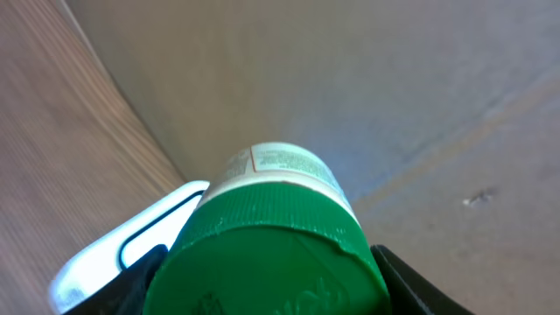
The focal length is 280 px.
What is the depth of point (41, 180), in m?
0.245
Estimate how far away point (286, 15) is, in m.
0.220
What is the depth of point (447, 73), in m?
0.170
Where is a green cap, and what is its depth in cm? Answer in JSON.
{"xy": [271, 257], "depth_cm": 6.5}
